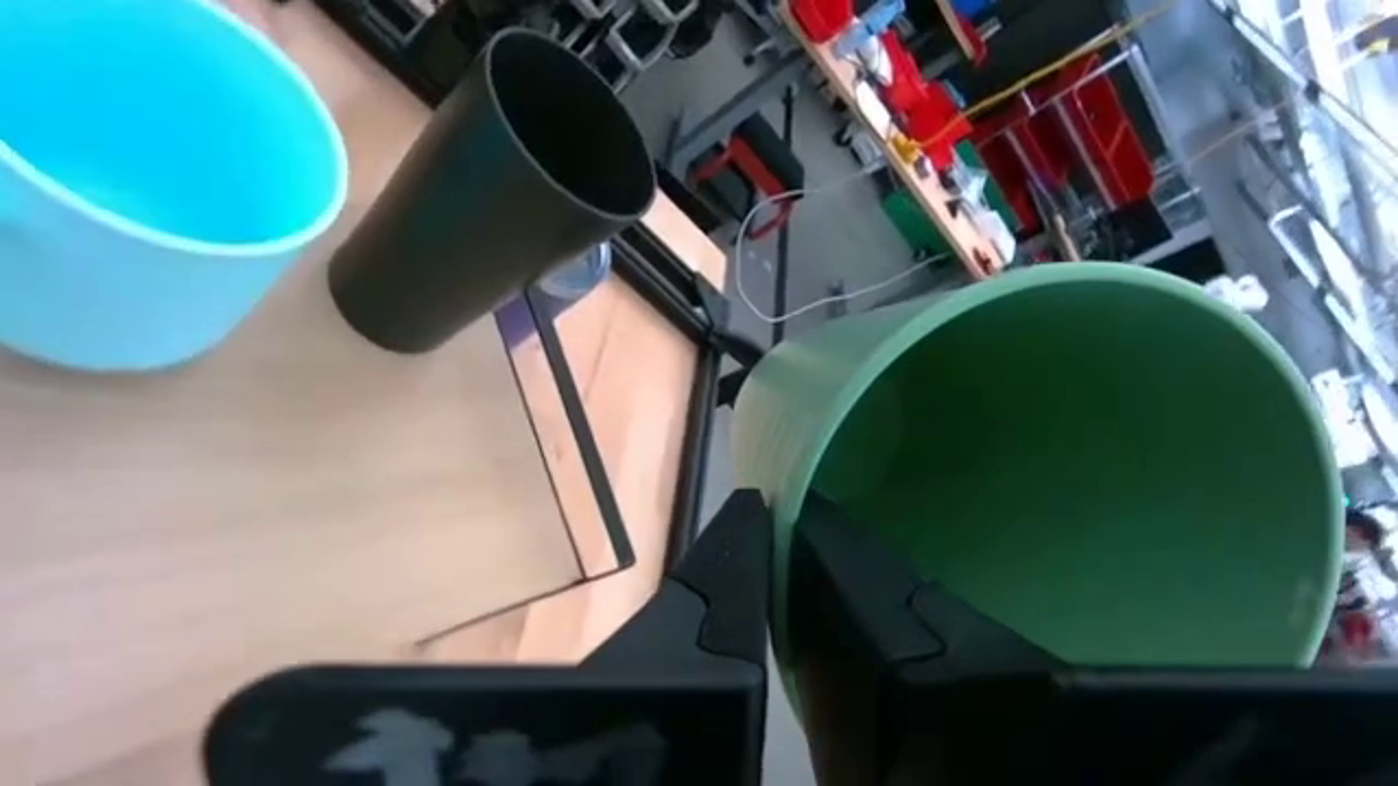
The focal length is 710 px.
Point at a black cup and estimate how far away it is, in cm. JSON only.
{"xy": [520, 182], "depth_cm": 22.6}
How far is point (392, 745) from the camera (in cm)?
3.5
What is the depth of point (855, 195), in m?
4.432
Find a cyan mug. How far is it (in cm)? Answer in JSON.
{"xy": [178, 171], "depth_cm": 23.6}
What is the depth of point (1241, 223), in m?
4.469
